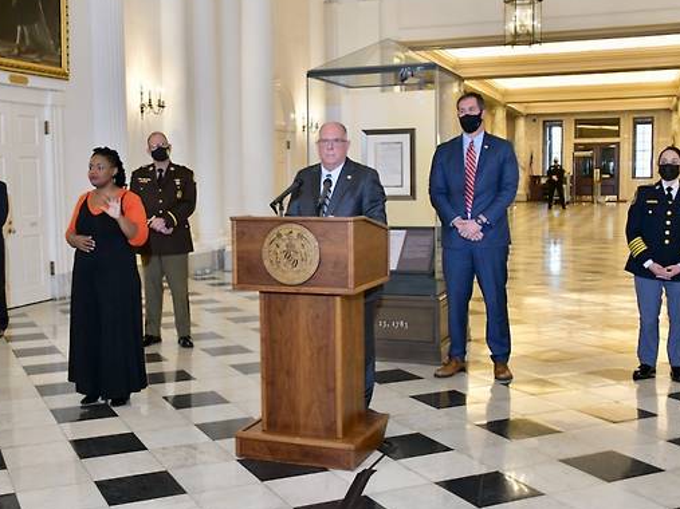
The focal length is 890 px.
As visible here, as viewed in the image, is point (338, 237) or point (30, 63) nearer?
point (338, 237)

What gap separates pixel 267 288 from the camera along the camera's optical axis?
13.1 feet

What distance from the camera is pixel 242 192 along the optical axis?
44.9 feet

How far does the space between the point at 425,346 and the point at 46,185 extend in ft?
17.7

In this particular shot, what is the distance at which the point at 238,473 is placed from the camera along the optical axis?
4.08 metres

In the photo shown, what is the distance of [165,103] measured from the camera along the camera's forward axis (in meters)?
11.9

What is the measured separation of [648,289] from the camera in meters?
5.75

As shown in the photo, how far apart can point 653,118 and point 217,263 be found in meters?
30.1

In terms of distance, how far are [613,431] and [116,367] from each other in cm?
283

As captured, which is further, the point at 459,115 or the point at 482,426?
the point at 459,115

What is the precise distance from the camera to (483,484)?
394cm

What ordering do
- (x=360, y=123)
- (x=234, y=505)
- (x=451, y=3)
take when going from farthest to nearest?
1. (x=451, y=3)
2. (x=360, y=123)
3. (x=234, y=505)

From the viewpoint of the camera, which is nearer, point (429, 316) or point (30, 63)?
point (429, 316)

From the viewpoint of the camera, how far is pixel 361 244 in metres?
3.94

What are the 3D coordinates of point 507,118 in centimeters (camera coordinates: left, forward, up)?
(-697, 3709, 567)

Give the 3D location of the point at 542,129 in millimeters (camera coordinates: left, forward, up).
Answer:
(-9011, 39713, 5584)

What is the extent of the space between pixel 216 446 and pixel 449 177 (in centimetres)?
240

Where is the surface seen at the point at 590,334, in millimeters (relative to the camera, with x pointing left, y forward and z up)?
(-2144, 7646, -683)

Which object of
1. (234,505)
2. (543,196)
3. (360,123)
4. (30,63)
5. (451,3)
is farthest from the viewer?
(543,196)

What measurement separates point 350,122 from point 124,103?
463 cm

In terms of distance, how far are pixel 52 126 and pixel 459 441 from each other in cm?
694

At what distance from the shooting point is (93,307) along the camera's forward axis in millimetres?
5190

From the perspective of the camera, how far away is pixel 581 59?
2182 centimetres
